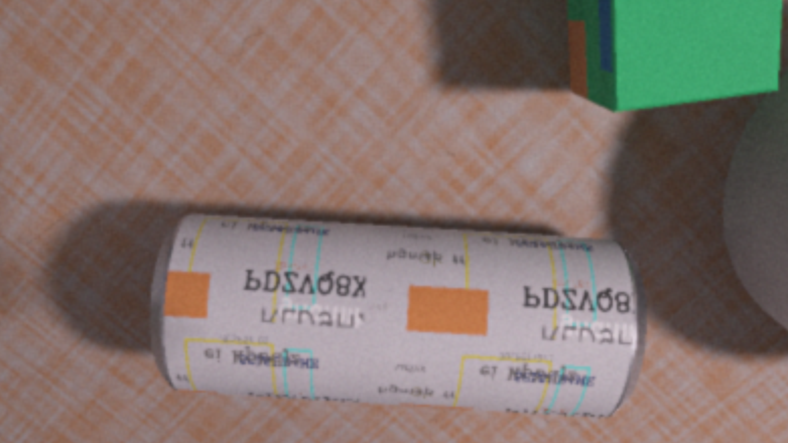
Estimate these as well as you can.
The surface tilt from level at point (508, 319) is 25 deg.
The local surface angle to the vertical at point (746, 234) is 0 deg.
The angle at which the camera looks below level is 74 deg.
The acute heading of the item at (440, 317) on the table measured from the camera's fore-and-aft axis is 86 deg.
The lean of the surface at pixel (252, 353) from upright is 84 deg.
